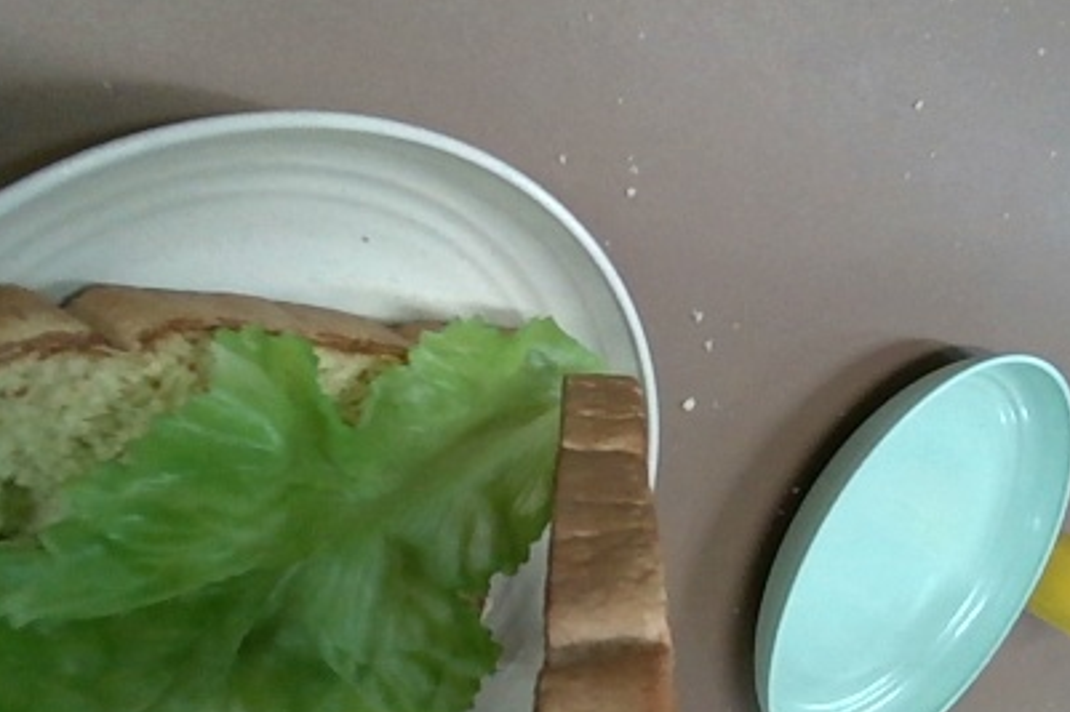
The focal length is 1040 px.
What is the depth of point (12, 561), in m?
0.184
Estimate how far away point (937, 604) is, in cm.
49.8
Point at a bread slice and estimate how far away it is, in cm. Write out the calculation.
Location: (601, 700)
Edge pixels: (545, 646), (671, 646)
Apparent size = 671 - 545 = 126 px
True size: about 1.8 cm
Distance = focal length * true size / apparent size = 1040 * 1.8 / 126 = 14.9 cm
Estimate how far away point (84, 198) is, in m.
0.182
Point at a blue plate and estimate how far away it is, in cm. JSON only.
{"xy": [916, 542], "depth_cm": 46.2}
